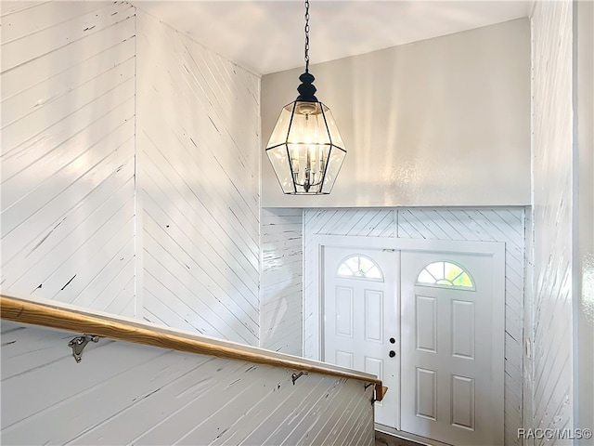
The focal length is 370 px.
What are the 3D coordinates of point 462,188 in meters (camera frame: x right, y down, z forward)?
(1.05, -0.22, 2.35)

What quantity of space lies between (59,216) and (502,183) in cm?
239

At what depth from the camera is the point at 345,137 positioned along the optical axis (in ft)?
8.93

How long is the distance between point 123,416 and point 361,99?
245cm

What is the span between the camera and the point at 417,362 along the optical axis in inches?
131

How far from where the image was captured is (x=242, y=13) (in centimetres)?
211

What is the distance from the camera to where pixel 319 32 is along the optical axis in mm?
2334

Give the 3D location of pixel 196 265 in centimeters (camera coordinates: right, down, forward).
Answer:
(-67, 28, 249)

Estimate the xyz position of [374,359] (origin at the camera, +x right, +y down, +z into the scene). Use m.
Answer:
(0.73, 1.28, 3.51)

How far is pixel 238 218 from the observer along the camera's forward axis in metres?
2.87

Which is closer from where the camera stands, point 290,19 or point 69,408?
point 69,408

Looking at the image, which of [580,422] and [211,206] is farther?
[211,206]

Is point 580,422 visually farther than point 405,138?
No

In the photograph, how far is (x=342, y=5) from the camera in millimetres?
2020

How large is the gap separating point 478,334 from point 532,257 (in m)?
1.06

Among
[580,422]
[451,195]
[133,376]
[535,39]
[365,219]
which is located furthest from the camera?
[365,219]

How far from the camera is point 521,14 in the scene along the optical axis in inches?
83.7

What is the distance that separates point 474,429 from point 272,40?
341cm

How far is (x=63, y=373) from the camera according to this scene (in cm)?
57

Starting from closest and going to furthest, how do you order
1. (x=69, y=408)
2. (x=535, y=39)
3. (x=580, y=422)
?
(x=69, y=408)
(x=580, y=422)
(x=535, y=39)

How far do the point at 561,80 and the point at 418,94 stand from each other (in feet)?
4.14

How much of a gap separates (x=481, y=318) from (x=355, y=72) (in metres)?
2.19

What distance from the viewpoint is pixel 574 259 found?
1040mm
